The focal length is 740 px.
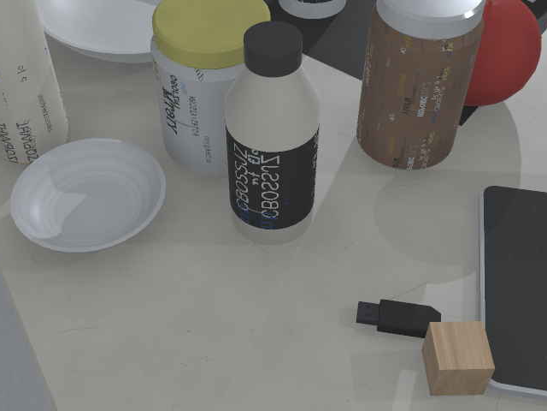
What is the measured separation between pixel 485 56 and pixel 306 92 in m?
0.161

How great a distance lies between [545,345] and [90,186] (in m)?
0.292

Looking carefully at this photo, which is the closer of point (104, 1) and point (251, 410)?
point (251, 410)

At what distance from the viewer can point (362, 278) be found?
0.439 meters

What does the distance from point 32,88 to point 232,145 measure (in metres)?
0.141

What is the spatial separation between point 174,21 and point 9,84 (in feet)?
0.356

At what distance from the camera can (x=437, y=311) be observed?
41.4 centimetres

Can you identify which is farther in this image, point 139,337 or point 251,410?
point 139,337

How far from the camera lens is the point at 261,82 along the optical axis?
376 mm

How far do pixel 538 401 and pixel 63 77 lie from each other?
39.9cm

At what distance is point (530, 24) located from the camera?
1.619 feet

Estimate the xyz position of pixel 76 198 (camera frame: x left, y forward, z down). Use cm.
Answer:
(12.7, 47.4, -0.5)

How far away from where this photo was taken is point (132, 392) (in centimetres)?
38.8

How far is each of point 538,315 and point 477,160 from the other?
0.425 feet

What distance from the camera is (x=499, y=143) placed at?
515 millimetres

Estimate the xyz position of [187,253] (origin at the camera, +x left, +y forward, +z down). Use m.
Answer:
(0.053, 0.450, 0.029)

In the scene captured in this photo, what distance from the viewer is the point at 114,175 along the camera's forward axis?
19.15 inches

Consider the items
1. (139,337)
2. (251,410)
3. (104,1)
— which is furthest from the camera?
(104,1)

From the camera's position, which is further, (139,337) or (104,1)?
(104,1)

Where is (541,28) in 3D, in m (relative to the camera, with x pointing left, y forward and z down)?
(-0.217, 0.604, -0.143)

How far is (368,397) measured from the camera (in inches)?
15.27

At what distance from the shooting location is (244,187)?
1.389 feet

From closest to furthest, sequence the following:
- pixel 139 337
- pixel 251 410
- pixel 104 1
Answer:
pixel 251 410 → pixel 139 337 → pixel 104 1
